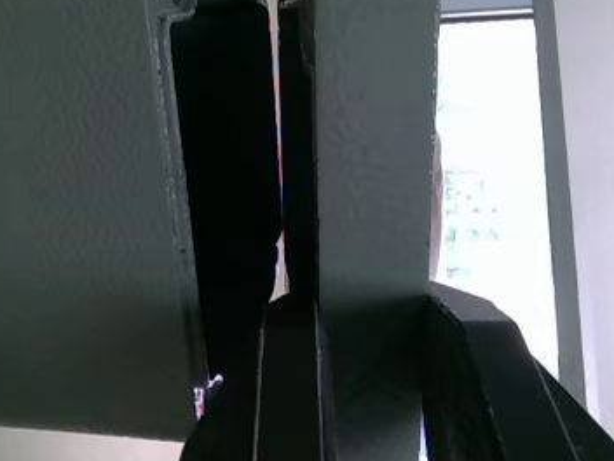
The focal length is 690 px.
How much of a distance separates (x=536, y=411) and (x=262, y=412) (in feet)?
0.089

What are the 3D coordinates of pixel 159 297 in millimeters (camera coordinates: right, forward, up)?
(-20, 93, -9)

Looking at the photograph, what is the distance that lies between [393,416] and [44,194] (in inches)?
2.28

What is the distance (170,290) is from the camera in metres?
0.093

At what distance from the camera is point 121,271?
0.303ft

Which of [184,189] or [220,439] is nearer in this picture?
[220,439]

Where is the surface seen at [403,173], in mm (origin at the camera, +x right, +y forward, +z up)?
(12, 88, 7)

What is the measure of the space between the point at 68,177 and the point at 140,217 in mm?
11

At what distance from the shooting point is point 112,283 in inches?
3.67

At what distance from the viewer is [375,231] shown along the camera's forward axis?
0.294 ft

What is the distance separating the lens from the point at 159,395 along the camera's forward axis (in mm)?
98

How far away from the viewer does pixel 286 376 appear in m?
0.074

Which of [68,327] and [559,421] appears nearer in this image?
[559,421]

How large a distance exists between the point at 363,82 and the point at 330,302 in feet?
0.094

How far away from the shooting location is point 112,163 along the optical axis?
89 millimetres

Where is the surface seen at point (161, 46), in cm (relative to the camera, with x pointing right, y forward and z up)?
(-1.8, 8.5, 2.3)

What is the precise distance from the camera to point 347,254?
0.296ft

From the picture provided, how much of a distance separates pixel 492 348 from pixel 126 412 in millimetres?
54

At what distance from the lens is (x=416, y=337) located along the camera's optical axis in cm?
9.4

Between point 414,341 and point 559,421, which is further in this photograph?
point 414,341

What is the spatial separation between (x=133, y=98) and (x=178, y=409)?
45mm
